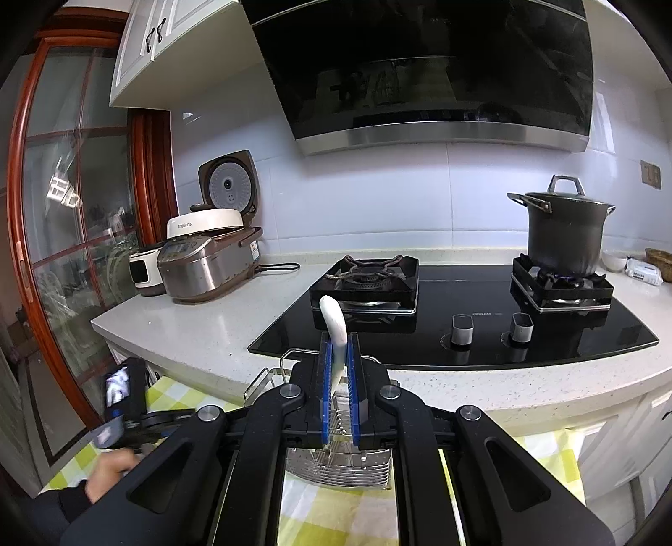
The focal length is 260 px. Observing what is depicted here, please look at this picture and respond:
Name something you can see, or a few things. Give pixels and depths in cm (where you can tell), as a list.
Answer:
- rice cooker (206,261): 64.5 cm
- metal wire rack (345,466)
- dark lidded pot (563,231)
- speckled white counter (202,332): 50.9 cm
- white curved utensil handle (334,321)
- black gas hob (462,303): 48.7 cm

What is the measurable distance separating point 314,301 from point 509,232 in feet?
2.12

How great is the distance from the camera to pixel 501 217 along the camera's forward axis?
0.68 m

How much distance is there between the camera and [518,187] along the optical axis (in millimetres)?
630

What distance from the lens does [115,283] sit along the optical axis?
103.4 cm

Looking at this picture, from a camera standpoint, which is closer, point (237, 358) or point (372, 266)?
point (237, 358)

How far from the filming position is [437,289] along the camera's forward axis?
1.867 feet

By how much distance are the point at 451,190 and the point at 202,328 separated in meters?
0.78

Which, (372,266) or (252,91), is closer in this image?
(372,266)

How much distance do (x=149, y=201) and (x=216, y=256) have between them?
2.377ft

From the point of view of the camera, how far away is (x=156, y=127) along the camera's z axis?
0.89 metres

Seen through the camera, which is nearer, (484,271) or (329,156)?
(484,271)

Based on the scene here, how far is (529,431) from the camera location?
9.75 inches

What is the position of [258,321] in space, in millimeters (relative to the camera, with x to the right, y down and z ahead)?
(-170, 94, 532)

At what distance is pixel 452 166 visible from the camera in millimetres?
680

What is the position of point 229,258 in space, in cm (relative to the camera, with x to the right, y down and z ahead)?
(-31.5, -5.5, 71.0)

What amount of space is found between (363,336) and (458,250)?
0.50m

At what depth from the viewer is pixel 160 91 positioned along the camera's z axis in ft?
2.19
